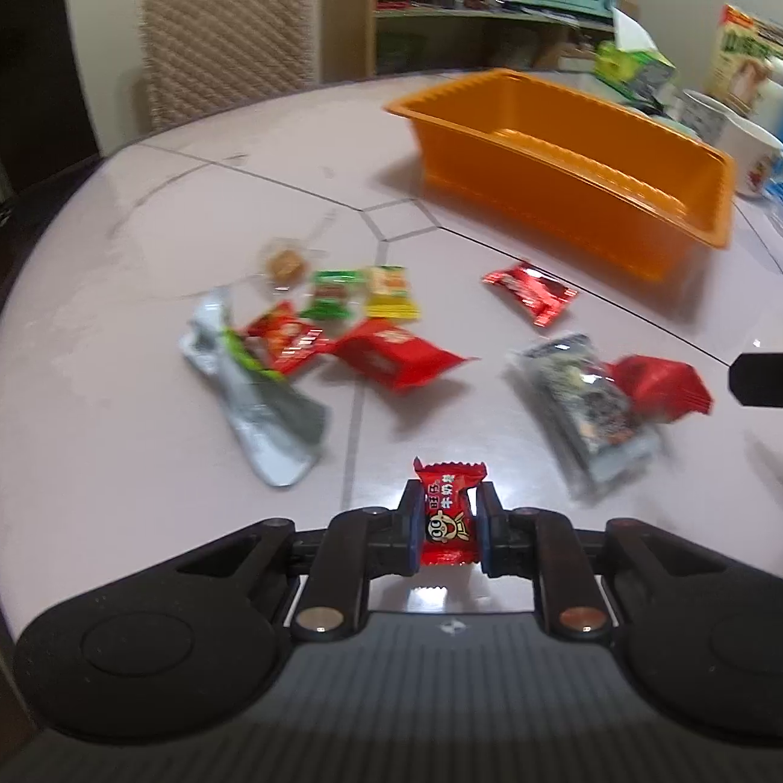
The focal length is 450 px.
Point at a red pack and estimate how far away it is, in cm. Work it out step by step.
Pixel: (395, 359)
Edge pixels: (384, 388), (410, 332)
Size in pixels = √((410 − 384)² + (388 − 332)²) = 62 px
Actual size ≈ 3.0 cm
Distance from the camera = focal length × actual size / size in pixels = 450 × 3.0 / 62 = 21.8 cm
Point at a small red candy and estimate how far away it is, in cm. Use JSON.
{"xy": [446, 512], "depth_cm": 13.7}
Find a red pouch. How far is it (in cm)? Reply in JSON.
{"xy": [663, 386], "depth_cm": 19.6}
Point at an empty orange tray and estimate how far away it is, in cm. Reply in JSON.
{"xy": [585, 181], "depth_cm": 26.1}
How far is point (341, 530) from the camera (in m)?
0.091
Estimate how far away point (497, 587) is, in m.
0.180
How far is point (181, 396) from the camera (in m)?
0.220
